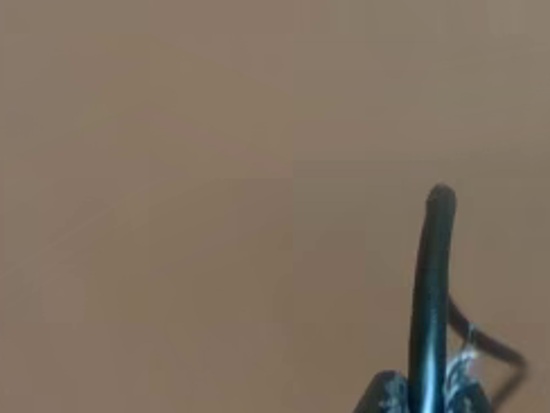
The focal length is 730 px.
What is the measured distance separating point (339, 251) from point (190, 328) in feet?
0.39

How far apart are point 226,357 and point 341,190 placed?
0.499ft

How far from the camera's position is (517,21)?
276mm

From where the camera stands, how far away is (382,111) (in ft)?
1.06

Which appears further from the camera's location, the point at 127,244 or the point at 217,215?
the point at 127,244

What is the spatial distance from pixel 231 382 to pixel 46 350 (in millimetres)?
118

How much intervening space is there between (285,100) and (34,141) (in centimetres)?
13.3

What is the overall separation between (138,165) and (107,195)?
0.03 m

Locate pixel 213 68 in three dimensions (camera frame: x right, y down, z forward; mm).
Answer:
(-26, -61, 334)

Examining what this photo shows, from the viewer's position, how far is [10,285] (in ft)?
1.54

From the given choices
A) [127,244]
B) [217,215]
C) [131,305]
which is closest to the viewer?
[217,215]

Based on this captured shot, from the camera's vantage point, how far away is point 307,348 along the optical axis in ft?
1.41

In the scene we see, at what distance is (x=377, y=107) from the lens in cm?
32.2

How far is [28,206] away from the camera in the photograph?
0.42 m

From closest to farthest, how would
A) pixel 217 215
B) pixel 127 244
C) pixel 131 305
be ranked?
1. pixel 217 215
2. pixel 127 244
3. pixel 131 305

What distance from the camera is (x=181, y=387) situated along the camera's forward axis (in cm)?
48.9

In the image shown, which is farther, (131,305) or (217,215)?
(131,305)

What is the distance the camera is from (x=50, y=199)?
0.41 metres

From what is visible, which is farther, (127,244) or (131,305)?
(131,305)

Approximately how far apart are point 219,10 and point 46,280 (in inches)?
8.49

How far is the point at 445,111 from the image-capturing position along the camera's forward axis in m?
0.31

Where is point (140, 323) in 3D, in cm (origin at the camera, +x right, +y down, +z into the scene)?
(-7.4, 6.7, 46.0)

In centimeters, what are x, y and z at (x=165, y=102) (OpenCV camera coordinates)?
(-4.8, -4.8, 35.4)
